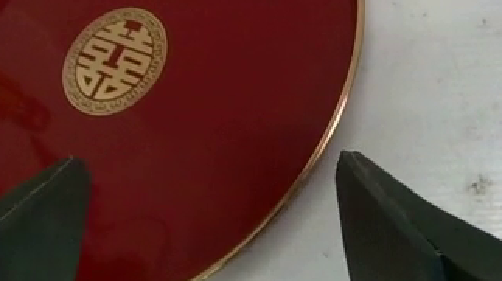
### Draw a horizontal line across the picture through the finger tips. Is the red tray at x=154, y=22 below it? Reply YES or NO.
NO.

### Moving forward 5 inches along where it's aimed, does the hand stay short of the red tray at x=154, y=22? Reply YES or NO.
YES.

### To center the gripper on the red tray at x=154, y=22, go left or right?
Left.

